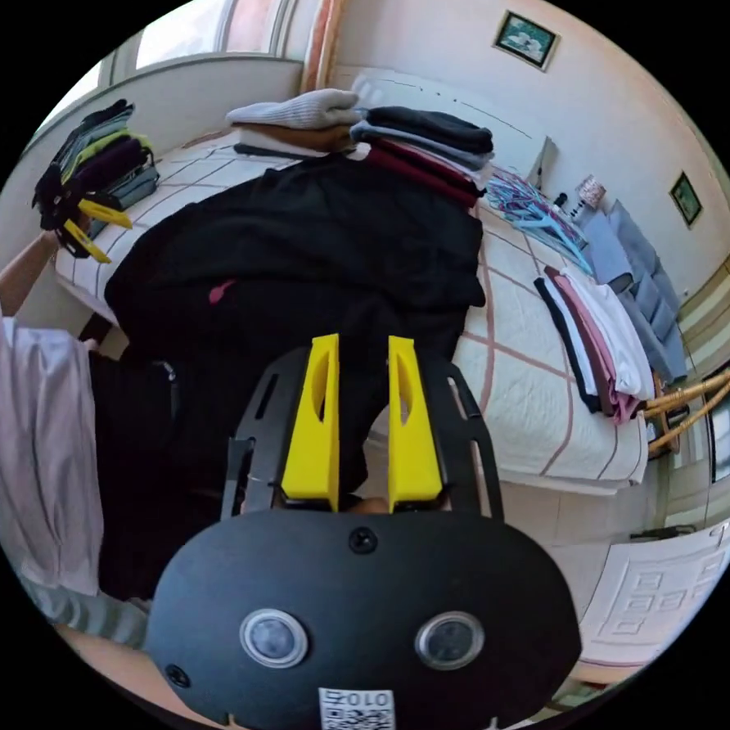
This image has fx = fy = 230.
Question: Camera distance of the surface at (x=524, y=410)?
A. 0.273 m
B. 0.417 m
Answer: A

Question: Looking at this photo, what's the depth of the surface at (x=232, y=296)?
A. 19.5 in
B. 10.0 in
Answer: B

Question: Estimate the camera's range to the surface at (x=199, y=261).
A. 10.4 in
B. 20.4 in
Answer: A

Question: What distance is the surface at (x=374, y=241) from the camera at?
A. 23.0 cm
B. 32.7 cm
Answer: B

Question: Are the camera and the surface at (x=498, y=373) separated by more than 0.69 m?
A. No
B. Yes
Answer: A

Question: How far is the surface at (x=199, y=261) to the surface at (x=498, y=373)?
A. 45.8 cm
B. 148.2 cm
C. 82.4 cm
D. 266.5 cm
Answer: A

